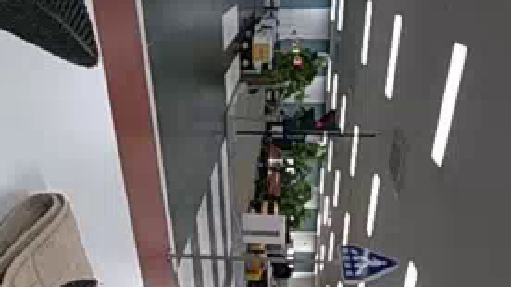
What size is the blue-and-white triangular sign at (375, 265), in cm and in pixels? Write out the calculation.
Real size ~ 45.9 cm
Endpoints: (341, 265), (397, 265)
Size in the image = 397 - 341 = 56 px
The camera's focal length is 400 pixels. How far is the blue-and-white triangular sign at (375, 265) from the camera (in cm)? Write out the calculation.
Depth = focal length * real size / size in the image = 400 * 45.9 / 56 = 327.9 cm
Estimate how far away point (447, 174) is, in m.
4.11
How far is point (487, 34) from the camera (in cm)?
331.2
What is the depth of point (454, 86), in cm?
389.2
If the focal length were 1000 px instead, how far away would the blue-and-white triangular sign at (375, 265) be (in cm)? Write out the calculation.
Depth = focal length * real size / size in the image = 1000 * 45.9 / 56 = 819.6 cm
